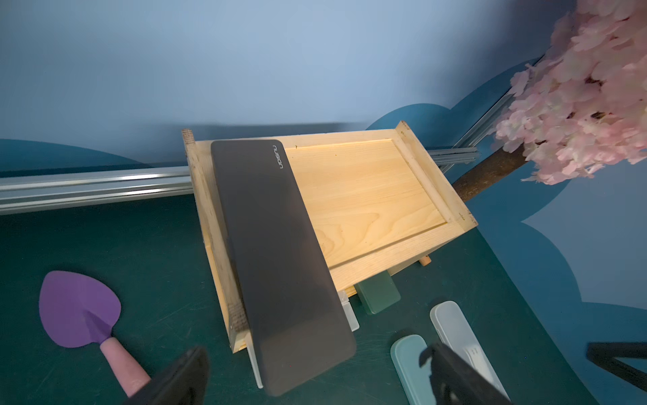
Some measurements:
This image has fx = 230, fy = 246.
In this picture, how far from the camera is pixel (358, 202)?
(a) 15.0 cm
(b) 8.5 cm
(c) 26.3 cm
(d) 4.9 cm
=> c
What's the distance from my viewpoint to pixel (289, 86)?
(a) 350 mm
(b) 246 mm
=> a
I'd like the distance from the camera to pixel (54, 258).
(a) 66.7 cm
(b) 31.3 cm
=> b
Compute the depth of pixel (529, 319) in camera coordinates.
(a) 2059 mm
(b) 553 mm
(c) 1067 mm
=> b
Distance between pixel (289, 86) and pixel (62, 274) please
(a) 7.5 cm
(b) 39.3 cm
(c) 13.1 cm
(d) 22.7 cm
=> b
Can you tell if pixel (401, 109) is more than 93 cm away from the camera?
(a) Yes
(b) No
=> b
